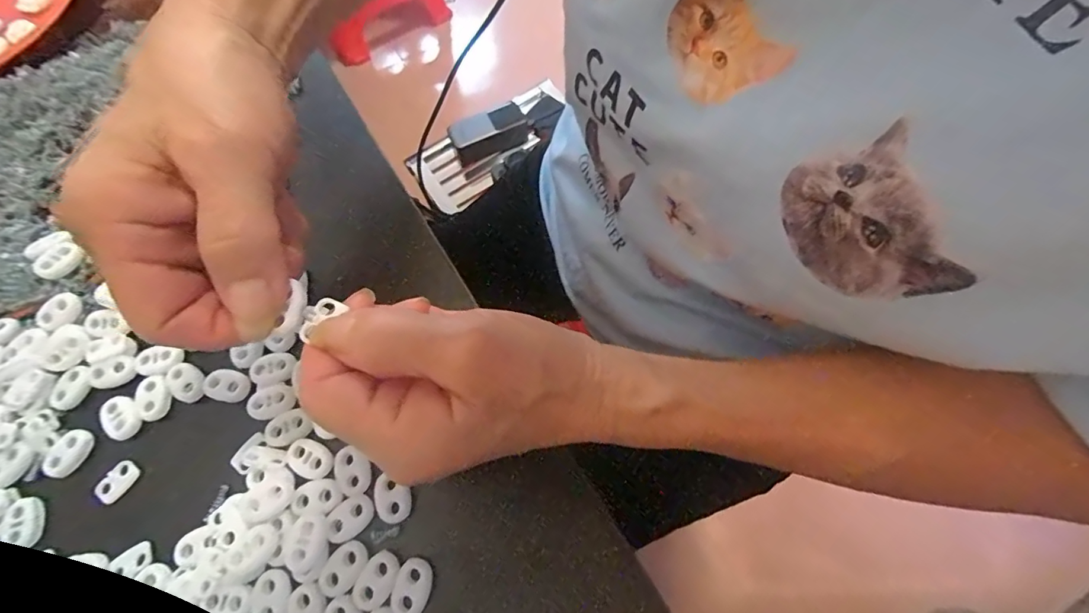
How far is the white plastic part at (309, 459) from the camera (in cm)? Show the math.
Edges: (284, 459), (333, 459)
Actual size: about 2.3 cm
Apparent size = 333 - 284 = 49 px
Focal length: about 460 px
Distance from the camera = focal length * actual size / apparent size = 460 * 2.3 / 49 = 21.6 cm
